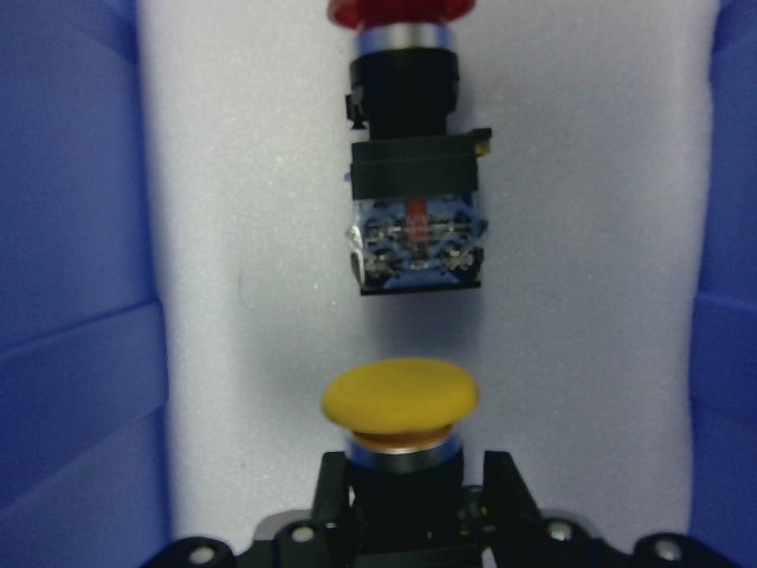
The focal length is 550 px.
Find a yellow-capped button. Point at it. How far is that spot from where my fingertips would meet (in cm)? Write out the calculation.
Where the fingertips would meet: pixel (424, 483), depth ~ 16.0 cm
Yellow-capped button: pixel (395, 395), depth ~ 14.0 cm
Forward = object depth - fingertip depth = 14.0 - 16.0 = -2.0 cm
Right of the fingertips ~ -0.9 cm
Down from the fingertips ~ -2.9 cm
Straight-line distance = sqrt(forward**2 + right**2 + down**2) = sqrt((-2.0)**2 + (-0.9)**2 + (-2.9)**2) = 3.6 cm
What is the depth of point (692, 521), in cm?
17.9
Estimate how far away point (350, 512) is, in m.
0.13
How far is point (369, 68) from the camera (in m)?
0.14
